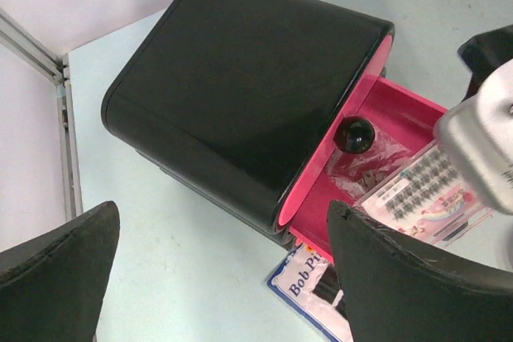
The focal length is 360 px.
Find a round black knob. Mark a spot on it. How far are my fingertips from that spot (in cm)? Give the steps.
Where the fingertips would meet: at (222, 208), depth ≈ 14.9 cm
Round black knob: at (354, 137), depth ≈ 27.2 cm
Forward = object depth - fingertip depth = 27.2 - 14.9 = 12.3 cm
Right of the fingertips ≈ 10.0 cm
Down from the fingertips ≈ -3.9 cm
Total distance = √(forward² + right² + down²) = √(12.3² + 10.0² + (-3.9)²) = 16.3 cm
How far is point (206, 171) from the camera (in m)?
0.279
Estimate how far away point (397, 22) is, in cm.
47.0
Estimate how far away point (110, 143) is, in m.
0.536
